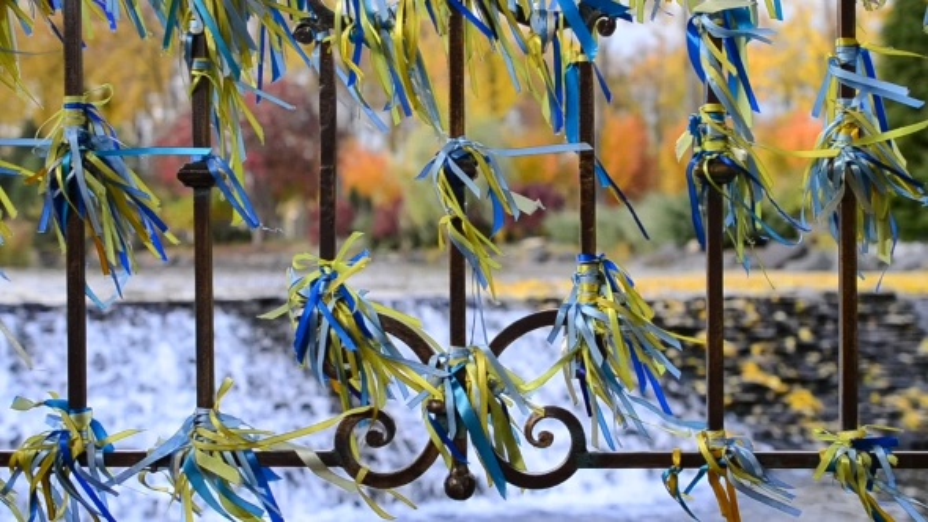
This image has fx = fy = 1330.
1. Estimate the real-world distance between the vertical fence bar at <455, 264> and the ribbon bundle at <99, 187>.
about 33 centimetres
2. Is the vertical fence bar at <455, 264>'s width under 3 centimetres?
yes
3. The ribbon bundle at <99, 187> is how far from the camera?
about 122 centimetres
